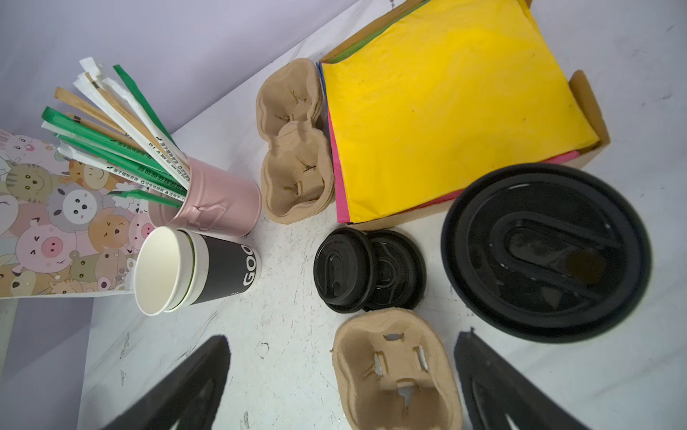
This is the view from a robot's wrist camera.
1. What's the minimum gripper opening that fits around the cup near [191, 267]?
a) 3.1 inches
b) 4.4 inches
a
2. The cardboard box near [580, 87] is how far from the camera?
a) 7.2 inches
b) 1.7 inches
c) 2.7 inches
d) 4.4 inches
a
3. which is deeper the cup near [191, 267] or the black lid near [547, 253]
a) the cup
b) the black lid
a
